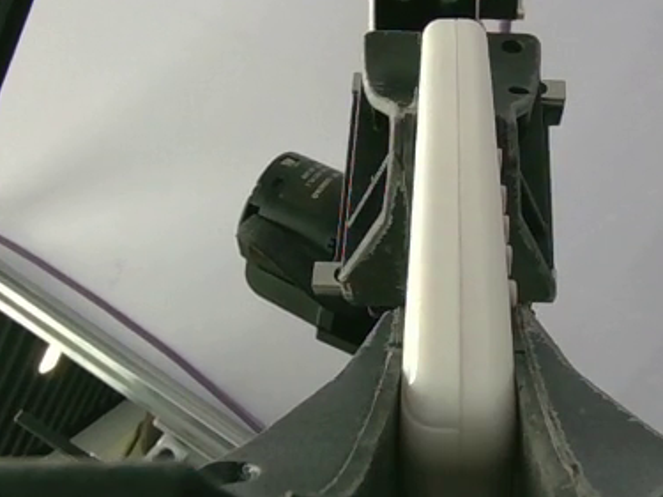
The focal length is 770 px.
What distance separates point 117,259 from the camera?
0.87 m

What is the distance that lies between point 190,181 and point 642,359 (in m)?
0.48

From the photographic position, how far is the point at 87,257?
883 mm

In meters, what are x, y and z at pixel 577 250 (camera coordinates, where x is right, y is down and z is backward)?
(0.230, 0.002, -0.689)

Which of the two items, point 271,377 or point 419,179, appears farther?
point 271,377

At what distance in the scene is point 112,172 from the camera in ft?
2.76

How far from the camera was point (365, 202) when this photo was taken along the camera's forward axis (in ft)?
0.79

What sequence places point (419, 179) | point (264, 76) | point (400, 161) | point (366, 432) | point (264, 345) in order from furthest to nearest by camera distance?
point (264, 345), point (264, 76), point (400, 161), point (419, 179), point (366, 432)

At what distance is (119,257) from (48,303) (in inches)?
3.88

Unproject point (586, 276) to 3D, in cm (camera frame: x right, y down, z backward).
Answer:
(24.0, 2.7, -69.2)

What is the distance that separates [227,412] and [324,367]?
13.0 centimetres

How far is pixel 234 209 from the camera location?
803 mm

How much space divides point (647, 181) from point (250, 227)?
43.6 cm

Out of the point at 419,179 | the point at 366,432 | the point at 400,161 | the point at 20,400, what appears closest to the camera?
the point at 366,432

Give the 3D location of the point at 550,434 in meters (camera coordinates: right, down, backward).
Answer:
(0.025, 0.021, -0.083)

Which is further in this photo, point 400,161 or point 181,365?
point 181,365

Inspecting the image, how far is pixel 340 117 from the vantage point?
2.417ft

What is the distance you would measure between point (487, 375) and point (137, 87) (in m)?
0.75

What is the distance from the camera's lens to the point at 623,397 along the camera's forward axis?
2.330 ft

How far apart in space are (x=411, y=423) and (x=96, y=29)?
0.77 m

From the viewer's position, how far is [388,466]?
9.2cm

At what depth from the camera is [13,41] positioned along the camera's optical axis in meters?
2.66
